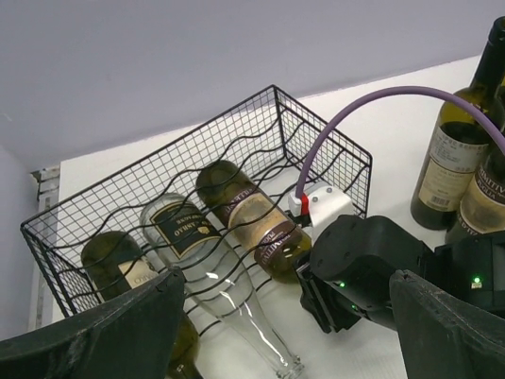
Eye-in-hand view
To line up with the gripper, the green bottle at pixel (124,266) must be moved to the right in this image.
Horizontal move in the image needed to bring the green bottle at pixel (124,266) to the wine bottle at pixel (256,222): right.
